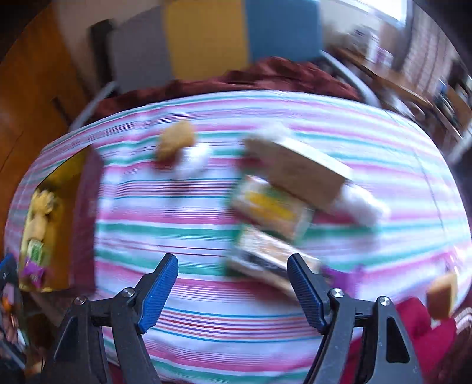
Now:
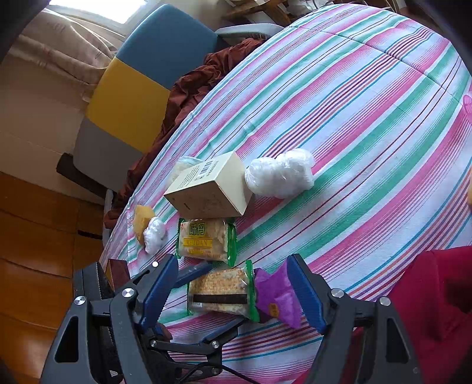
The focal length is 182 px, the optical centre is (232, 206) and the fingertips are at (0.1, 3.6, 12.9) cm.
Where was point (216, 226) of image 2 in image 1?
[298, 205]
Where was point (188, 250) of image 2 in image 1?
[251, 207]
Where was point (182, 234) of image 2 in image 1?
[248, 187]
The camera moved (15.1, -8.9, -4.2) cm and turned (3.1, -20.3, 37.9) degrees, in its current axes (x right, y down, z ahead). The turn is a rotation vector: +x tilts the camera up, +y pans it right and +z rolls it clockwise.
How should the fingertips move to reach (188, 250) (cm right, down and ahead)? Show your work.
Same point in image 1: (251, 207)
Lens distortion: small
With the camera's turn undone = (251, 207) rotated by (-3.1, 20.3, -37.9) degrees = (316, 182)
Parallax in x = 316 - 188 = 128 px
Pixels from centre = 316 - 232 = 84 px
Depth = (focal length · move right - pixels from centre · move ahead) / parallax = (182 · 15.1 - 84 · (-4.2)) / 128 = (2748.2 - (-352.8)) / 128 = 3101 / 128 = 24.2 cm
Right of the camera ≈ -6.0 cm
Down from the camera ≈ 6.2 cm
Offset = (right, down, depth) - fingertips = (-6.0, 6.2, 24.2) - (0.1, 3.6, 12.9) = (-6.1, 2.6, 11.3) cm
Is that point where the fingertips would close? no
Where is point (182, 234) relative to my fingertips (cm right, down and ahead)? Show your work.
Same point in image 1: (248, 187)
Lens distortion: small
With the camera's turn undone = (248, 187) rotated by (-3.1, 20.3, -37.9) degrees = (299, 167)
Parallax in x = 299 - 182 = 117 px
Pixels from centre = 299 - 232 = 67 px
Depth = (focal length · move right - pixels from centre · move ahead) / parallax = (182 · 15.1 - 67 · (-4.2)) / 117 = (2748.2 - (-281.4)) / 117 = 3029.6 / 117 = 25.9 cm
Right of the camera ≈ -7.4 cm
Down from the camera ≈ 4.2 cm
Offset = (right, down, depth) - fingertips = (-7.4, 4.2, 25.9) - (0.1, 3.6, 12.9) = (-7.5, 0.6, 13.0) cm
Is that point where the fingertips would close? no
